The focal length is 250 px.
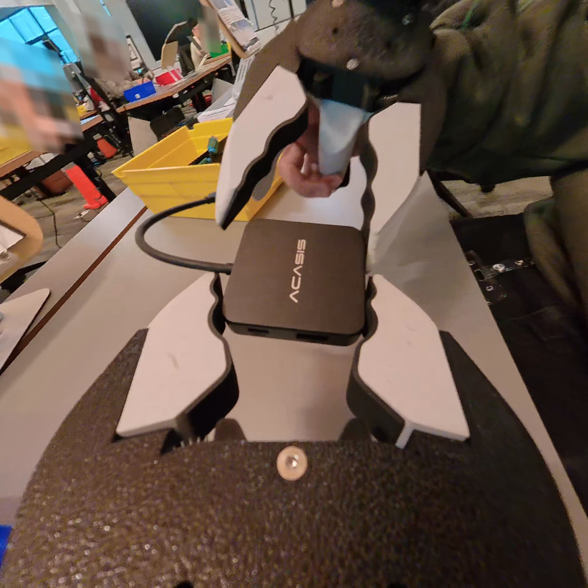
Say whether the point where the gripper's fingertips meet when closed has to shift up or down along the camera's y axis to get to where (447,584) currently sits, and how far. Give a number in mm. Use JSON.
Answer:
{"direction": "down", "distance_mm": 53}

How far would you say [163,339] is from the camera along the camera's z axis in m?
0.08

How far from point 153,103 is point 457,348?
391.7 cm

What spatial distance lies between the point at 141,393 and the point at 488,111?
0.29 metres

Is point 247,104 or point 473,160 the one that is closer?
point 247,104

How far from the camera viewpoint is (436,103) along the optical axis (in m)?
0.13

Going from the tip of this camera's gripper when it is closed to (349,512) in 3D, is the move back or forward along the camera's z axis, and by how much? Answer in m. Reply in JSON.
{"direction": "back", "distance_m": 0.100}

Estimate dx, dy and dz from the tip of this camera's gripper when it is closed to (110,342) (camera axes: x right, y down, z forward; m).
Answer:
(-0.235, 0.073, 0.174)

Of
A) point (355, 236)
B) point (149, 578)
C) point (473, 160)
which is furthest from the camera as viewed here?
point (473, 160)

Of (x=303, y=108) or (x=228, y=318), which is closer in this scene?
(x=228, y=318)

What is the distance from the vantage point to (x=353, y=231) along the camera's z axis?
0.12 meters

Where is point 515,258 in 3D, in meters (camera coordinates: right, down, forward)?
(0.243, -0.039, 0.271)

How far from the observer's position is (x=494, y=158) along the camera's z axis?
0.24 m

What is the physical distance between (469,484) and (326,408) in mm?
159

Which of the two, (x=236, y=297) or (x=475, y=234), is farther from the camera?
(x=475, y=234)

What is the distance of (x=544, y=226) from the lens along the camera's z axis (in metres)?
0.26

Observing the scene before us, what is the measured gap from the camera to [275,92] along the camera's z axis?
0.13 metres

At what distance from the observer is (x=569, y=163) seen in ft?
0.76

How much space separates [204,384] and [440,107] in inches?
6.74

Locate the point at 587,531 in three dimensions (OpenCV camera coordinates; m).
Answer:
(0.152, 0.123, 0.128)

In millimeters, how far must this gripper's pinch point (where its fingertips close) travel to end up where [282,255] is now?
27

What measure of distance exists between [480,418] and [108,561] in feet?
0.26

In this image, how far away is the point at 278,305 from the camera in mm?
105

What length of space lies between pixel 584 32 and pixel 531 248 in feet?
0.56

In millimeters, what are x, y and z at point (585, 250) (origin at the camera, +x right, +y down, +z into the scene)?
(235, -35, 199)

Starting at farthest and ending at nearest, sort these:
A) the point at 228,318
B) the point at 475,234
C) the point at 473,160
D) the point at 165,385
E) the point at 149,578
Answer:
the point at 475,234, the point at 473,160, the point at 228,318, the point at 165,385, the point at 149,578

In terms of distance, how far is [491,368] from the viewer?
18.7 cm
